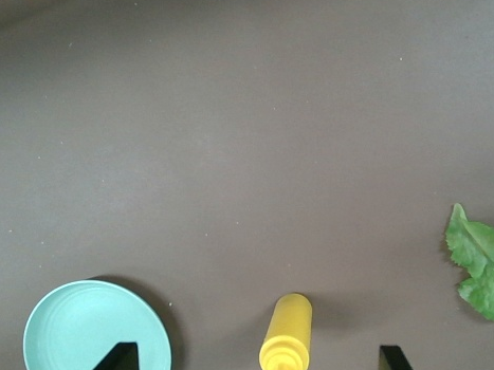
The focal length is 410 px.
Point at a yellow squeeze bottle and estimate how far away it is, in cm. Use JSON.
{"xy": [285, 351], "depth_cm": 37.5}
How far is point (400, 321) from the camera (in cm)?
51.4
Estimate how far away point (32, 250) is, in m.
0.54
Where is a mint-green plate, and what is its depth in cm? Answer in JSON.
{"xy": [83, 317], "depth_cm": 53.9}
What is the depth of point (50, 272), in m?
0.54
